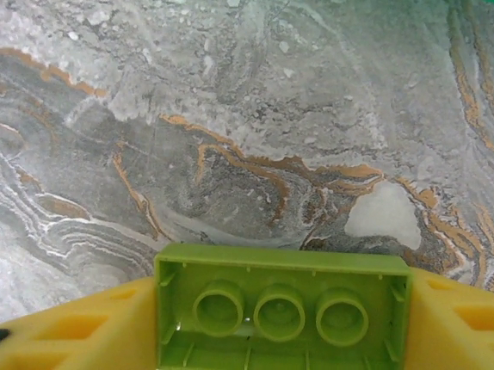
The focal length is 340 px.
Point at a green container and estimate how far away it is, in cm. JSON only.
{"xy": [250, 309], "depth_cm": 8.9}
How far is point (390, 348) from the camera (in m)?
0.086
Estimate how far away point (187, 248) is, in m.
0.088
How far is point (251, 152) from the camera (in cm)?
9.4
